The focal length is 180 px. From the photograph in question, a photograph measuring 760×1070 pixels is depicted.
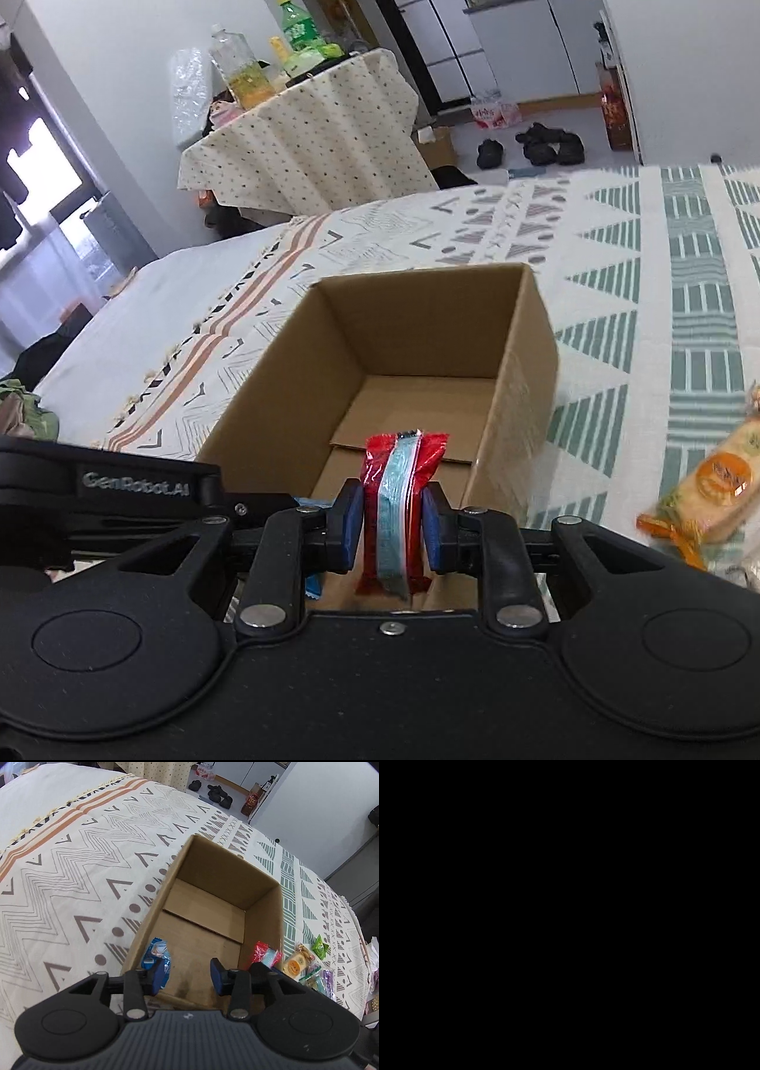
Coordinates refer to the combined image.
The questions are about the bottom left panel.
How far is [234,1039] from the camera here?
46 mm

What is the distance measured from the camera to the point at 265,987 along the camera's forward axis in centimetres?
8.6

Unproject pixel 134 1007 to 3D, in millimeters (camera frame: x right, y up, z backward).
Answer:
(-22, -36, -64)

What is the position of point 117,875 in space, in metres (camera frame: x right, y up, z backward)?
(-0.118, 0.075, -0.274)

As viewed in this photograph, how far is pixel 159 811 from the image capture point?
0.41 meters

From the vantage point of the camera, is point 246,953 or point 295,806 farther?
point 295,806

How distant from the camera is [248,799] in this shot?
1.42 m

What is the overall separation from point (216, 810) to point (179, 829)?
0.21 m

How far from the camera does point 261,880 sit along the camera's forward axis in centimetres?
24.6

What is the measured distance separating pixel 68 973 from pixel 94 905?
0.11 metres

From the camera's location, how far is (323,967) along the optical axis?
331mm

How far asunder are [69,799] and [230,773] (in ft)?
8.05

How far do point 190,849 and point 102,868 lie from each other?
157mm

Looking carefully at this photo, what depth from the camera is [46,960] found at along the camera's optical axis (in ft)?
0.59

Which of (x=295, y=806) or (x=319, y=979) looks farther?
(x=295, y=806)

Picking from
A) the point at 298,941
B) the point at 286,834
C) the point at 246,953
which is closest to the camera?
the point at 246,953

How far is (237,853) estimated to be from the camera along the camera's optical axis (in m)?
0.42

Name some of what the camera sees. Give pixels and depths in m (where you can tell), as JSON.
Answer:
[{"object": "blue snack packet", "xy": [156, 954]}, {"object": "open cardboard box", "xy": [263, 913], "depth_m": 0.252}, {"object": "green packet", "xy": [319, 947], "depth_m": 0.336}]
